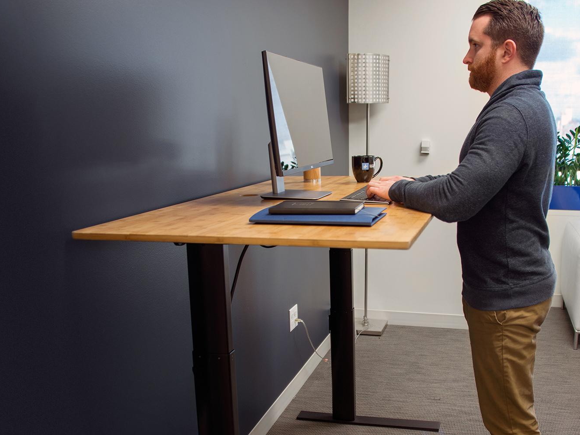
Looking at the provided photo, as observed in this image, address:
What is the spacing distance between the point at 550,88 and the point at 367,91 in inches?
61.5

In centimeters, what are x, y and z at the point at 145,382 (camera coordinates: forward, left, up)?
(144, 42, -48)

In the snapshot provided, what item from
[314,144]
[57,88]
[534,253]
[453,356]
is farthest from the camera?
[453,356]

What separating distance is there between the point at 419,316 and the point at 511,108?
252 cm

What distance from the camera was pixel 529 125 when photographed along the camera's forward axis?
1.23m

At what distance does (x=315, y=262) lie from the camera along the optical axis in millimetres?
2923

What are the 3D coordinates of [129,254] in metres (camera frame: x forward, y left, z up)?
(1.38, 0.44, -0.10)

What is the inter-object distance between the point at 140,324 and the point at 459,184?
95 centimetres

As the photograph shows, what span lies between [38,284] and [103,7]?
708 mm

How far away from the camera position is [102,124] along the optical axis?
4.18 ft

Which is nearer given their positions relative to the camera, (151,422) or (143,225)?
(143,225)

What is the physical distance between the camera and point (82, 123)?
1.21 metres

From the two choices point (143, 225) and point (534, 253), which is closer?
point (143, 225)

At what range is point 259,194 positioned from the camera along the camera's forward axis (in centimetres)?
172

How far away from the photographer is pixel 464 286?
1.56m

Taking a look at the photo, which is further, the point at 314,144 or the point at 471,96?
the point at 471,96

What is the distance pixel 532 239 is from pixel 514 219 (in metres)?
0.08

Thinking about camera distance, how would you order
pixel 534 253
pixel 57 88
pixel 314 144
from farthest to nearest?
pixel 314 144 → pixel 534 253 → pixel 57 88

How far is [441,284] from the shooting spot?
138 inches

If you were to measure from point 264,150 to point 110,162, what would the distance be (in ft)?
3.42

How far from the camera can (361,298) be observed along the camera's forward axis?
369cm

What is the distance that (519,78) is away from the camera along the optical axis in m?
1.35

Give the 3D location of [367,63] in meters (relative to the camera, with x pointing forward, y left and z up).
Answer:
(3.17, -0.50, 0.99)
